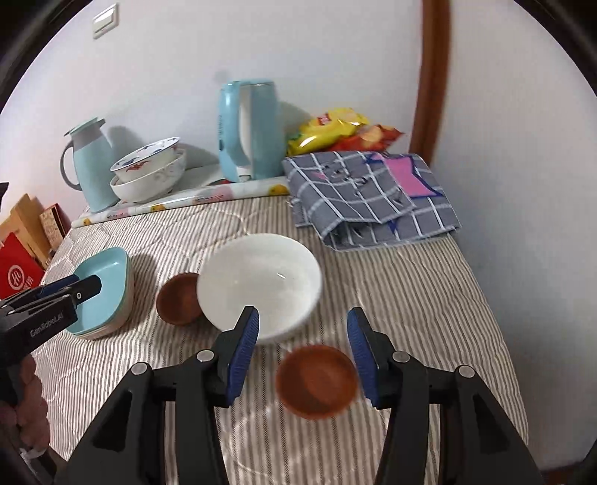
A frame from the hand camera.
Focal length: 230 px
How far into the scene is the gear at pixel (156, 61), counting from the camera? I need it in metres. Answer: not in view
How far is the brown dish at pixel (178, 299) from me, looking through this camera? I need it in metres. Answer: 0.253
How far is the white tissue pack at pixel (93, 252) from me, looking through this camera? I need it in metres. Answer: not in frame
